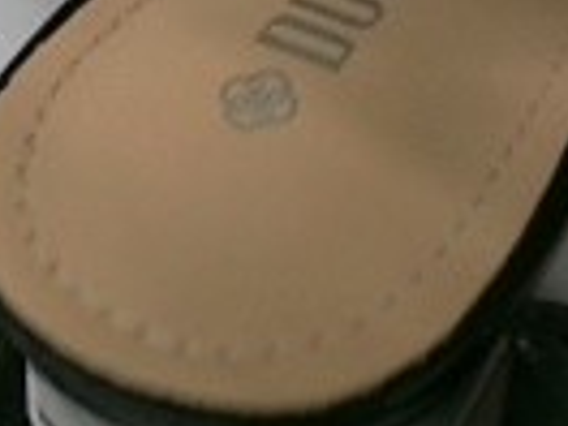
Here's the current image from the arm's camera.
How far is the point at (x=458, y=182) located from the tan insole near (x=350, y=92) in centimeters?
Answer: Approximately 1.4cm
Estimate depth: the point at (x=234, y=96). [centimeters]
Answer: Approximately 8.9cm
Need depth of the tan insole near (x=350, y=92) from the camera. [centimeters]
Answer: Approximately 9.0cm
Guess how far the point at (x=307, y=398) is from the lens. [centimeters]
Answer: Approximately 7.1cm
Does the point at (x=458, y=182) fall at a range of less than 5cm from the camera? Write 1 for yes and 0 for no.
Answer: 0
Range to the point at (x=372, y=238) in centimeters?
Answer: Approximately 8.0cm
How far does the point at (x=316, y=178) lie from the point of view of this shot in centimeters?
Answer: Approximately 8.4cm
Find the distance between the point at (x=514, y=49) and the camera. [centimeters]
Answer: Approximately 9.5cm
